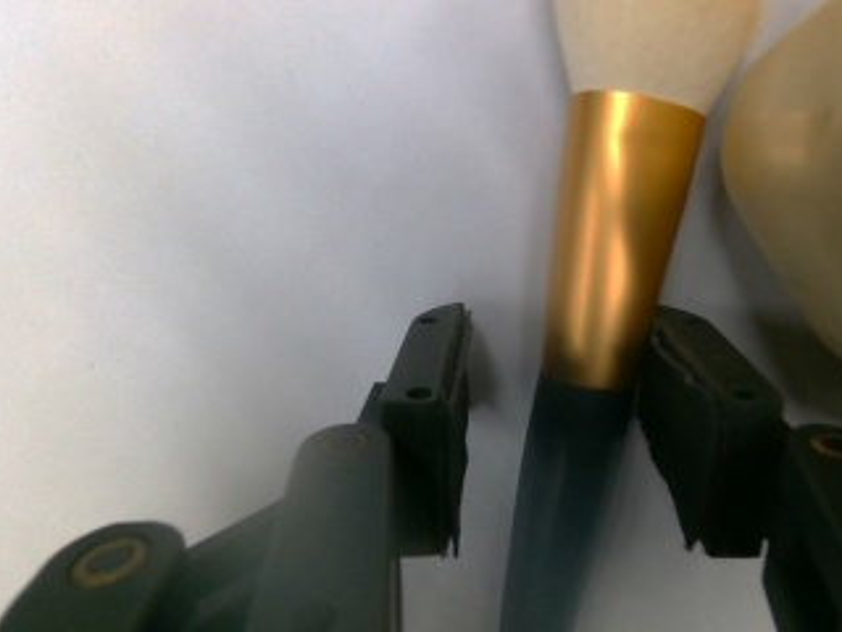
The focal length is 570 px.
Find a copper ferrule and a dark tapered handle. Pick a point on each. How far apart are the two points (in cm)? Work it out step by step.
Copper ferrule: pixel (630, 148), depth ≈ 8.9 cm
Dark tapered handle: pixel (580, 414), depth ≈ 9.3 cm
Offset in the image plane ≈ 4.3 cm
Depth offset = 9.3 - 8.9 = 0.4 cm
Total distance = √(offset in the image plane² + depth offset²) = √(4.3² + 0.4²) = 4.3 cm
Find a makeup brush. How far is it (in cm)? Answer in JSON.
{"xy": [653, 51], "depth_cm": 8.4}
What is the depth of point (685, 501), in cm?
7.7
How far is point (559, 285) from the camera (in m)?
0.096
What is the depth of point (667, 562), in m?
0.114
